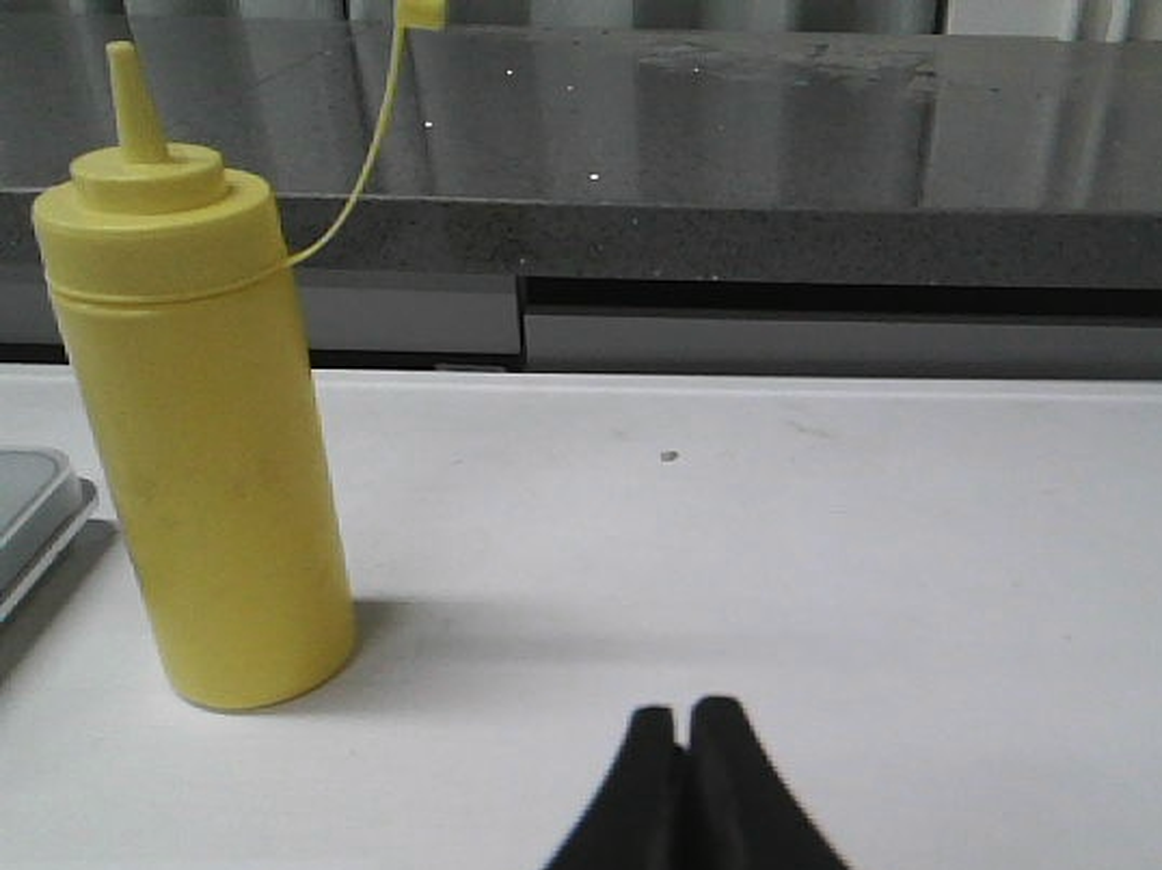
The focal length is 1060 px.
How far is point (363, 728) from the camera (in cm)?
34.3
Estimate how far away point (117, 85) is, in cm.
27.6
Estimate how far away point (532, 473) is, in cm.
48.9
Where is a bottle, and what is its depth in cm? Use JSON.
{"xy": [160, 242], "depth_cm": 27.0}
